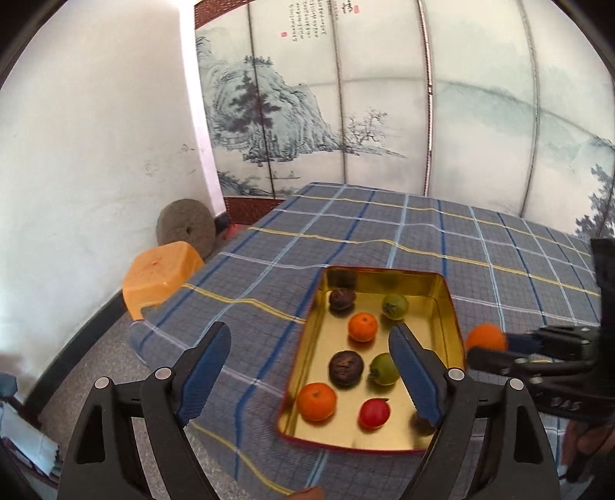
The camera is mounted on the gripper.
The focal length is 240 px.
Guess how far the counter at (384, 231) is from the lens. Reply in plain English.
About 49.8 cm from the camera.
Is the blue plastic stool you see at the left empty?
The stool is orange, not blue.
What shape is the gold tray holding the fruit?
Rectangular
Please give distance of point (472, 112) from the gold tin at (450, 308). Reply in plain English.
That's roughly 88.4 cm.
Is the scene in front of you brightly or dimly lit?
Brightly lit
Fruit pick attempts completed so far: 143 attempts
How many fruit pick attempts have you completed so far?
I have completed 143 attempts so far.
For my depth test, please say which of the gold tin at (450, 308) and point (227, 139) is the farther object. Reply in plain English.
That would be point (227, 139).
